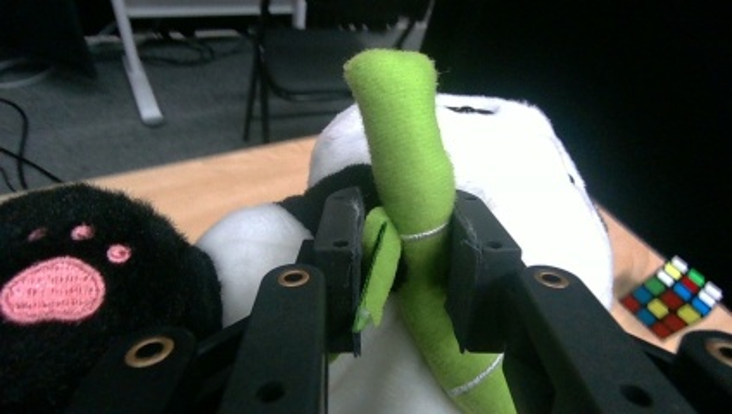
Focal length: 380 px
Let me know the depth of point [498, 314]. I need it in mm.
78 millimetres
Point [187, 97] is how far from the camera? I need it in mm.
1604 millimetres
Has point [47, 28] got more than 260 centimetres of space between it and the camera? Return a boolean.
false
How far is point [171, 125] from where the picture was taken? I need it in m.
1.466 metres
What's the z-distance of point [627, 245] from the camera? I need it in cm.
49.4 centimetres
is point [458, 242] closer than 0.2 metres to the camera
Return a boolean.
true
